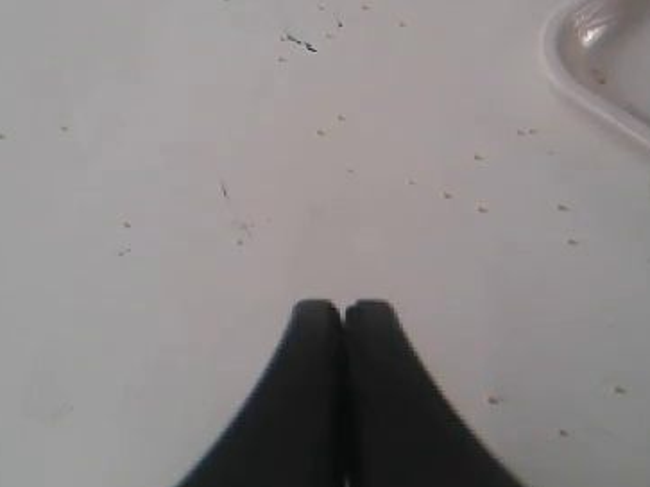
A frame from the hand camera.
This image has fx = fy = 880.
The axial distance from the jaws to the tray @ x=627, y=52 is 7.7 inches.
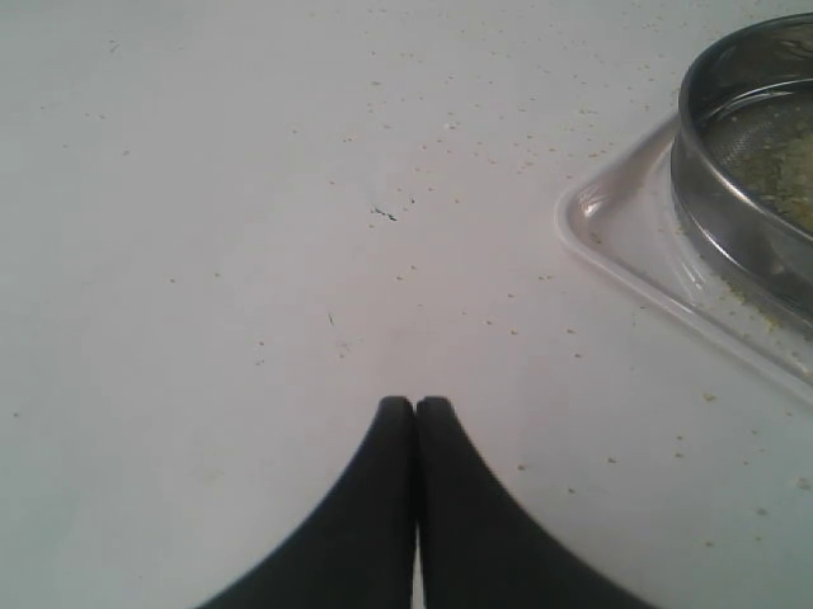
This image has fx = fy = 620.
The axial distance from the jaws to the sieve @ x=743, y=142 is 9.2 inches.
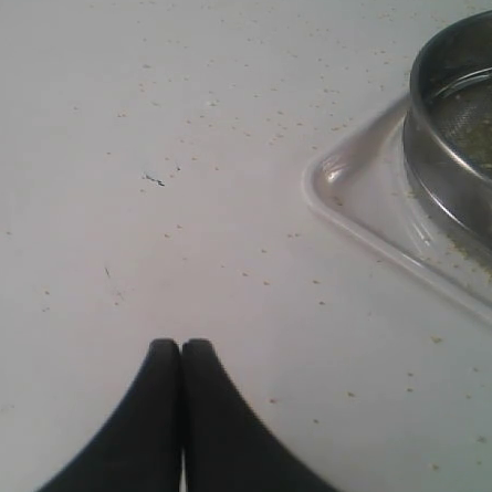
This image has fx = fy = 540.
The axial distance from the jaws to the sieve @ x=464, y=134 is 8.7 inches.
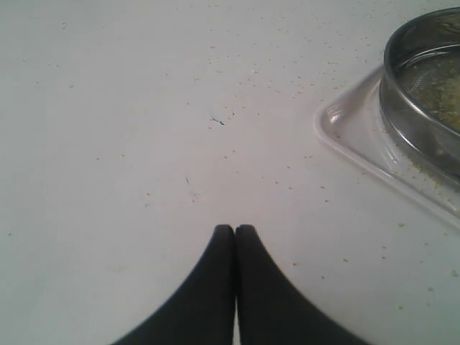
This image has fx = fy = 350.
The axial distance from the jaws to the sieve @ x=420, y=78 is 9.3 inches.
